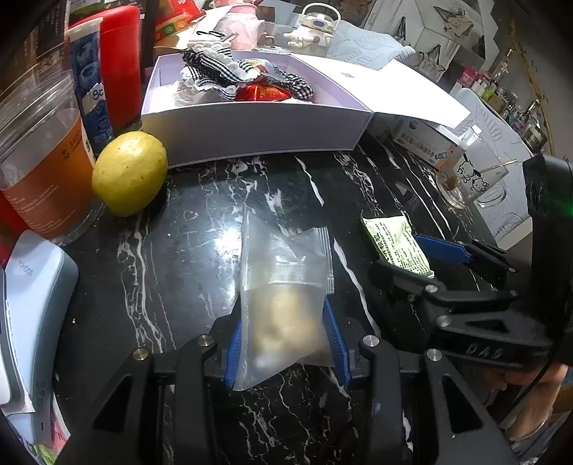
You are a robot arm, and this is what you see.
Q1. What's the z-distance of the surface at x=366, y=93 from the camera? Answer in cm.
A1. 21.8

Q2. What's the z-distance of the surface at x=192, y=319 from the camera? Answer in cm.
A2. 11.4

Q3. What's the z-distance of the surface at x=364, y=151 from the camera? Answer in cm.
A3. 25.3

Q4. What's the z-distance of the surface at x=297, y=383 from the camera? Answer in cm.
A4. 10.9

Q5. What's the z-distance of the surface at x=206, y=189 from the camera? Answer in cm.
A5. 16.2

Q6. What's the z-distance of the surface at x=336, y=192 from the camera? Answer in cm.
A6. 19.7

